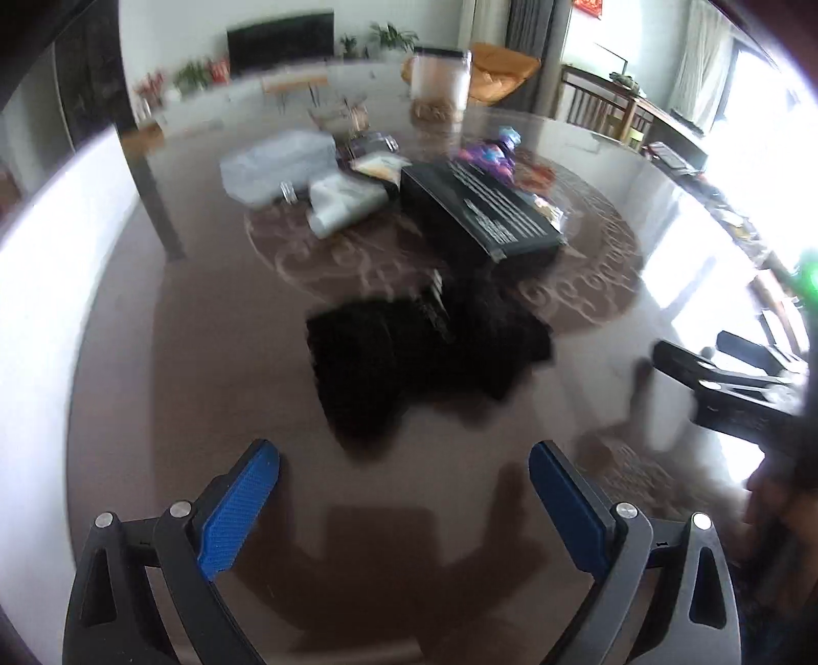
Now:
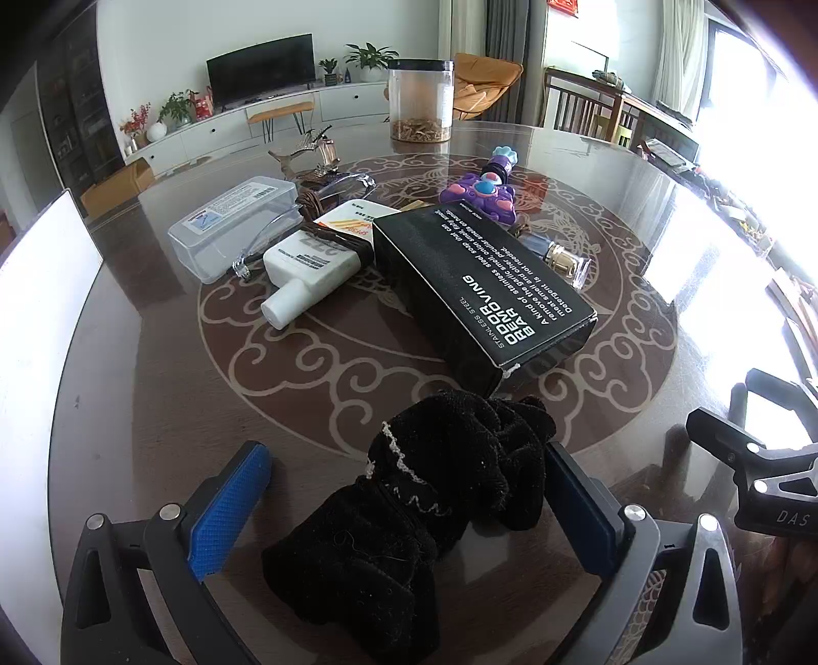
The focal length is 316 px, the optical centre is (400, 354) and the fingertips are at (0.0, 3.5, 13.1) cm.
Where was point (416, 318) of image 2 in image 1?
[427, 237]
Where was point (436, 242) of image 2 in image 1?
[448, 182]
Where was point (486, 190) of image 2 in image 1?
[491, 159]
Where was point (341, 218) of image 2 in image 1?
[372, 168]
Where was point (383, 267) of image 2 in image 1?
[405, 200]
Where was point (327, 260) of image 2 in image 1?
[363, 193]
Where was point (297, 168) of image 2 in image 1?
[333, 129]
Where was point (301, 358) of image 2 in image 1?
[339, 257]
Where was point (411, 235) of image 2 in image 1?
[429, 176]
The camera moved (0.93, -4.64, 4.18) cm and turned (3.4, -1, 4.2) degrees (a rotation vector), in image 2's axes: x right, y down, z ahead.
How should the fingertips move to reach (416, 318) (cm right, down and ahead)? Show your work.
In image 1: (427, 237)
Lens distortion: too large to triangulate
Depth by eye ~ 15.2 cm
Right of the camera = (x - centre x) * depth / focal length = (416 - 400) * 15.2 / 316 = 0.8 cm
Down from the camera = (y - centre y) * depth / focal length = (318 - 354) * 15.2 / 316 = -1.7 cm
From the fingertips = (right, down, depth) - fingertips = (0.8, -1.7, 15.2) - (0.0, 3.5, 13.1) = (0.8, -5.2, 2.1) cm
Between the fingers? no
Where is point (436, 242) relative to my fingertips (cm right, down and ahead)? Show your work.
In image 1: (448, 182)
Lens distortion: too large to triangulate
Depth by eye ~ 13.9 cm
Right of the camera ~ 1.7 cm
Down from the camera ~ -5.2 cm
From the fingertips = (right, down, depth) - fingertips = (1.7, -5.2, 13.9) - (0.0, 3.5, 13.1) = (1.7, -8.7, 0.8) cm
Between the fingers? no
